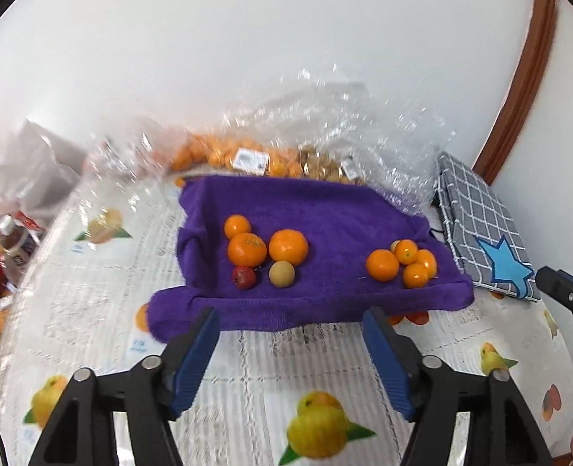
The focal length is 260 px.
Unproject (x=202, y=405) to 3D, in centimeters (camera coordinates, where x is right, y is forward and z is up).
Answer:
(-6.9, 16.6, -13.9)

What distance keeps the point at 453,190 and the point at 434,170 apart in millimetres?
78

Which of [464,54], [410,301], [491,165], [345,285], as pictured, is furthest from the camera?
[491,165]

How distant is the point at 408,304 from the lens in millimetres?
252

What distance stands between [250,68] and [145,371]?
18.95 inches

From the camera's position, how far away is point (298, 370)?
0.207 meters

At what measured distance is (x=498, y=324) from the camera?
26.7cm

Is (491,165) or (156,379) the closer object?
(156,379)

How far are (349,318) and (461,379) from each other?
190mm

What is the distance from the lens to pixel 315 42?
0.374 meters

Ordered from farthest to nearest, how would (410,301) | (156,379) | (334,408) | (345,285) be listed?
(345,285), (410,301), (334,408), (156,379)

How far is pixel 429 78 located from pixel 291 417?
635mm

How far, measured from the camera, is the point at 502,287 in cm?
30.1

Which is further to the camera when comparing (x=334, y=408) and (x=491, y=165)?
(x=491, y=165)

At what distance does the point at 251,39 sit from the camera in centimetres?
36.0

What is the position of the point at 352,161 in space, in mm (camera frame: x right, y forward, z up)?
(113, 427, 126)

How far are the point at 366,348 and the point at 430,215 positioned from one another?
0.328 metres

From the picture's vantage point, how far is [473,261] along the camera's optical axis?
0.331 m

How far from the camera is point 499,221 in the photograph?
0.413 meters

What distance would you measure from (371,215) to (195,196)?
10.46 inches

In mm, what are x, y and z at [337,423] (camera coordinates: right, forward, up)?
(42, 169, -159)

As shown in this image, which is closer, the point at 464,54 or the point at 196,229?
the point at 196,229

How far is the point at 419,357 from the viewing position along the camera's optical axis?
0.234 ft
